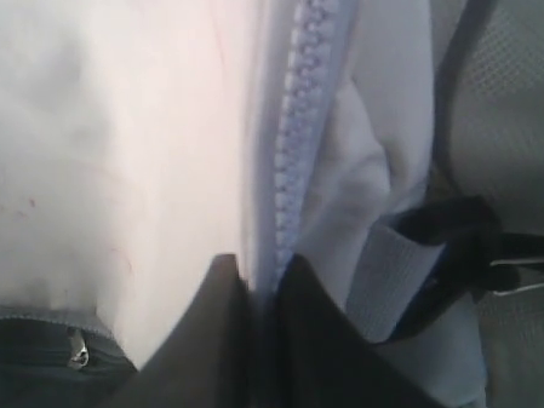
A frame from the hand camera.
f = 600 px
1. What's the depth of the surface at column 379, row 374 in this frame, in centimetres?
About 7.8cm
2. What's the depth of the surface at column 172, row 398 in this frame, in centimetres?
About 7.3cm
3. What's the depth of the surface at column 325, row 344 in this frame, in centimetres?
About 8.5cm
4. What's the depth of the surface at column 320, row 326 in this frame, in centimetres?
About 9.0cm
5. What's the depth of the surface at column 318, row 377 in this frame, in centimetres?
About 7.7cm
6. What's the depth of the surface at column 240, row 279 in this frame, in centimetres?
About 10.7cm
